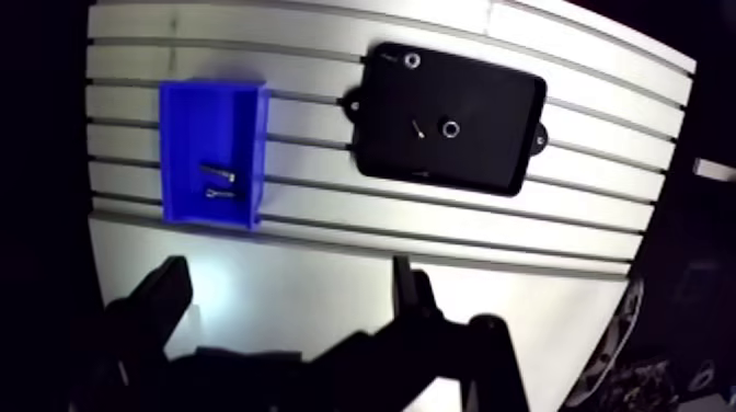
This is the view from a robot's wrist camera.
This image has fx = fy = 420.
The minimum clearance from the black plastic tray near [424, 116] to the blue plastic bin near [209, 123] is 8.0 centimeters.
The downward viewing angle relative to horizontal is 68°.
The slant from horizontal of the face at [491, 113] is 1°.
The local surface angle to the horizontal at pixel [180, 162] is 89°.
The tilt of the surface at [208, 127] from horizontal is 5°.
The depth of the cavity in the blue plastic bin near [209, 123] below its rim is 7.1 centimeters.
